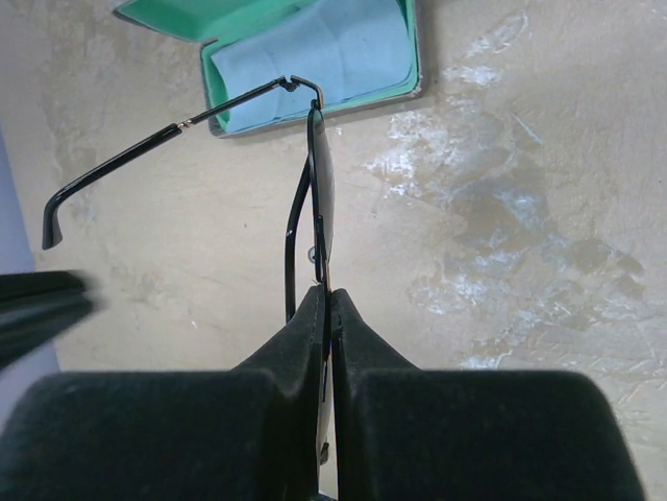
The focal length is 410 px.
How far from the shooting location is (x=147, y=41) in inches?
13.20

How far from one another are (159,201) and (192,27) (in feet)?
0.516

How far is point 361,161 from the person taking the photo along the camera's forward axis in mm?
265

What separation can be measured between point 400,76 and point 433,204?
76mm

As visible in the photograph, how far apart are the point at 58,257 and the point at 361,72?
17.08 inches

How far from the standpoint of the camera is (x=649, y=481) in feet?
0.724

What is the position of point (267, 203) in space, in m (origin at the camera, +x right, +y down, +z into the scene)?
(-0.055, -0.040, 0.310)

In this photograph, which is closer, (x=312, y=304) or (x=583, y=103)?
(x=312, y=304)

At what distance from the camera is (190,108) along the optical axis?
1.074ft

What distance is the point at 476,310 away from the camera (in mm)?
248

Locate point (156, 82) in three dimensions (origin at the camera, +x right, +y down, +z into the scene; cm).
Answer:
(-15.4, -14.5, 34.0)

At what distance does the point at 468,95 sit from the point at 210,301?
266mm

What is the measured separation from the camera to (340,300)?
0.440 feet

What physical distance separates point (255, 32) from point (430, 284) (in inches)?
7.79

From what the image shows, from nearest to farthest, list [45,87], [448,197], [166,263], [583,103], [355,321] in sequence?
[355,321] < [583,103] < [448,197] < [166,263] < [45,87]

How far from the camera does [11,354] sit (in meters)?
0.104

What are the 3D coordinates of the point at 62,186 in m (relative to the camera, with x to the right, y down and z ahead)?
(-0.306, -0.076, 0.444)

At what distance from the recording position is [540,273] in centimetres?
22.6

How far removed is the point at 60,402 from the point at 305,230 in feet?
0.895

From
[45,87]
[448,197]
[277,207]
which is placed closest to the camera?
[448,197]

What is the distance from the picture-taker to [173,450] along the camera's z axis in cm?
3.1

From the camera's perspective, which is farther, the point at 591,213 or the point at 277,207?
the point at 277,207

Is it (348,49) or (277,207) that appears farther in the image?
(277,207)
